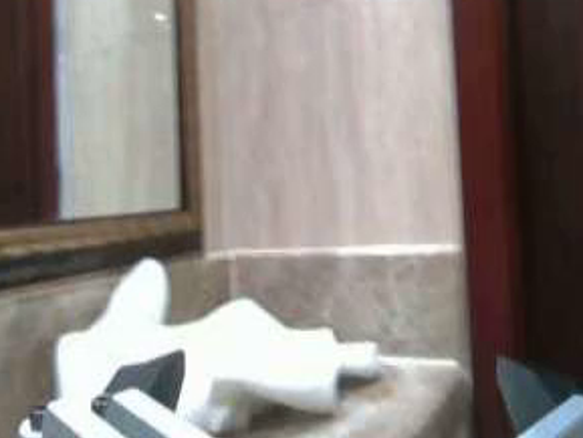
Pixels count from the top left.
Q1. From this vantage point, how far off is the point at (390, 17)? Reply in plain English.
A1. From where the picture was taken, the point at (390, 17) is about 91.0 cm away.

Q2. From this vantage point, how far off is the point at (275, 31)? Reply in plain English.
A2. From where the picture was taken, the point at (275, 31) is about 99.2 cm away.

Q3. From this vantage point, how far off is the point at (525, 49)? Reply in plain English.
A3. From where the picture was taken, the point at (525, 49) is about 92.9 cm away.

Q4. From this vantage point, how far off is the point at (382, 142)? Reply in plain English.
A4. From where the picture was taken, the point at (382, 142) is about 91.9 cm away.

Q5. From this vantage point, how far off is the point at (358, 25)? Reply in plain English.
A5. From where the picture was taken, the point at (358, 25) is about 93.2 cm away.

Q6. From this vantage point, how far off is the point at (251, 67)? Reply in plain English.
A6. From where the picture was taken, the point at (251, 67) is about 101.3 cm away.

Q7. What distance is the point at (410, 61) from the camera at? Reply in plain English.
A7. In this image, the depth of the point at (410, 61) is roughly 89.9 cm.

Q8. distance from the point at (410, 61) to the point at (390, 17)? Reply in plain English.
A8. The actual distance between the point at (410, 61) and the point at (390, 17) is close to 5.6 cm.

